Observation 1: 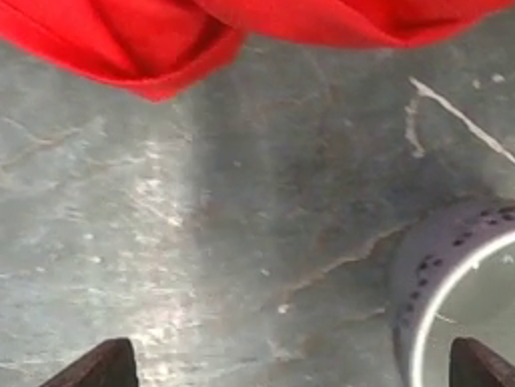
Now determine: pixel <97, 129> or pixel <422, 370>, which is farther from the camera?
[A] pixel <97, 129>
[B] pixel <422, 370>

A

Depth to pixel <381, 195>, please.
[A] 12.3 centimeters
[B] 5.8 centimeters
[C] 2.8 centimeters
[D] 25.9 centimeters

D

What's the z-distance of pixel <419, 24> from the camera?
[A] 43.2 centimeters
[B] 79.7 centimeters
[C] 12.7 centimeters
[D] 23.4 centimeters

D

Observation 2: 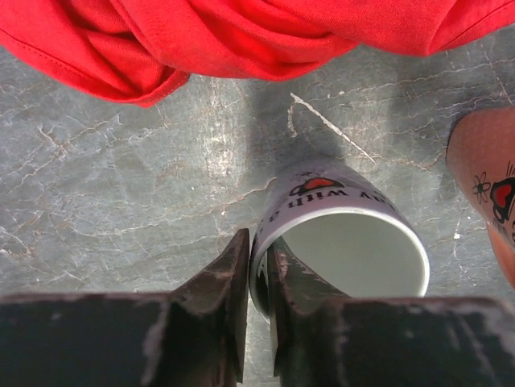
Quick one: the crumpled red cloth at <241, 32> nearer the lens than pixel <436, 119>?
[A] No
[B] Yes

B

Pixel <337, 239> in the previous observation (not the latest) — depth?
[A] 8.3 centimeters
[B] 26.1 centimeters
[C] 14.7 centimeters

B

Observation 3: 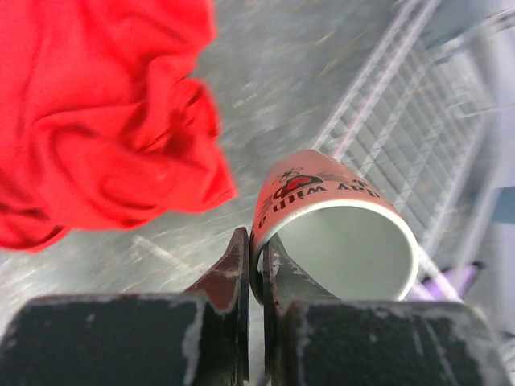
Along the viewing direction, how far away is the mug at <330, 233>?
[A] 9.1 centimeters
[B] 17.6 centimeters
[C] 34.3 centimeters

B

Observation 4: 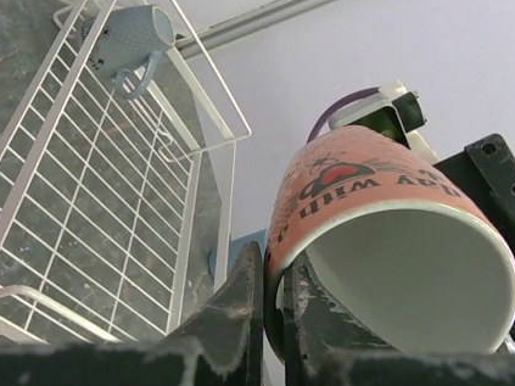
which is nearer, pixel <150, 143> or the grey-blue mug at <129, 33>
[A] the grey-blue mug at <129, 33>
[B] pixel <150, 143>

A

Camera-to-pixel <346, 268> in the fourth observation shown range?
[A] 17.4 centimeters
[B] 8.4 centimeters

A

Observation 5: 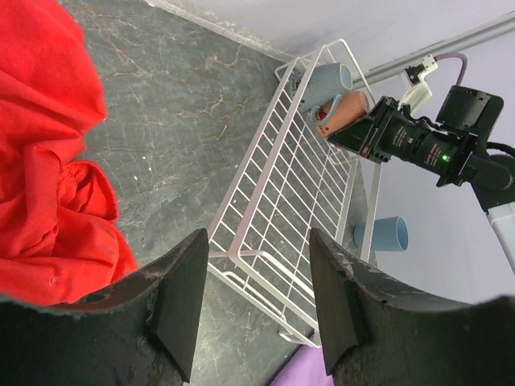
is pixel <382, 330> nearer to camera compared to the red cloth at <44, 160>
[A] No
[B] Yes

B

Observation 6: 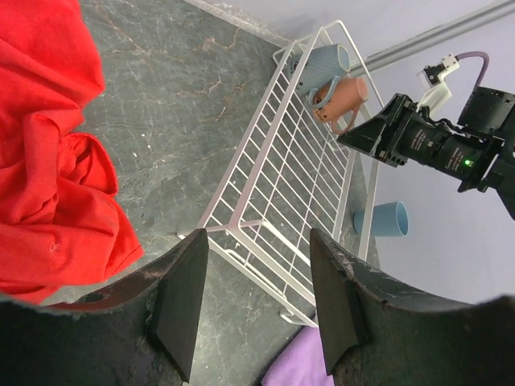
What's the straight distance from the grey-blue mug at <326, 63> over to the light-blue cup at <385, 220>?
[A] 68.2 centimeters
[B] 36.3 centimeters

B

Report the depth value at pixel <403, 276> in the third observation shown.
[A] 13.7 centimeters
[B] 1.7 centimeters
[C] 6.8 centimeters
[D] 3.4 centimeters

A

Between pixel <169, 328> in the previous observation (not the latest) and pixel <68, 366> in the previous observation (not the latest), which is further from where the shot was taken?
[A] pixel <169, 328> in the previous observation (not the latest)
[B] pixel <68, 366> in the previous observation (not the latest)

A

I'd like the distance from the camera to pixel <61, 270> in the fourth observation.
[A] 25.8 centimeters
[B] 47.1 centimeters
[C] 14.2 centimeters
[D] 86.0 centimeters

B

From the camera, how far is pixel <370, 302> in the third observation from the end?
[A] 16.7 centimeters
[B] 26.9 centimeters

A

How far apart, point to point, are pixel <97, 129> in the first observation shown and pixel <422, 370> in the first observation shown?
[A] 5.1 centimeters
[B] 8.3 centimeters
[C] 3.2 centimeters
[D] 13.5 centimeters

D

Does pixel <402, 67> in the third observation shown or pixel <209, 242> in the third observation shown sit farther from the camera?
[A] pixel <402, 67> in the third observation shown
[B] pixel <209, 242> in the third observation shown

A

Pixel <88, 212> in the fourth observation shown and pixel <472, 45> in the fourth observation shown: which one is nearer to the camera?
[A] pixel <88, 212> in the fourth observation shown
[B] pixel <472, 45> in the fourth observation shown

A

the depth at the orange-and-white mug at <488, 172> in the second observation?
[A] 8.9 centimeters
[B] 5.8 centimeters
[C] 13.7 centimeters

C

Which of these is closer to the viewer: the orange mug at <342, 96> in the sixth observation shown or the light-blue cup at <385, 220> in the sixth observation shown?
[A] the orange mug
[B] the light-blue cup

A

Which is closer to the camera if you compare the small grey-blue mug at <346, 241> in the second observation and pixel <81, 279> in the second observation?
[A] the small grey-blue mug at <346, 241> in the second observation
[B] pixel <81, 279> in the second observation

A

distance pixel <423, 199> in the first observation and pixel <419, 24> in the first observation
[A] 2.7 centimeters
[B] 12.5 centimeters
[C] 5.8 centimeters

C

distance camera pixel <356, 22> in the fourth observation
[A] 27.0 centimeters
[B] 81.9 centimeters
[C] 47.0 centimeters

B

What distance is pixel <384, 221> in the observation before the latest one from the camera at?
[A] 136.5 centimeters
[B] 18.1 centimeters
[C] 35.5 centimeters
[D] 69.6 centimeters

D

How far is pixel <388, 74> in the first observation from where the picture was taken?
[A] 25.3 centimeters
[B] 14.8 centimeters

A

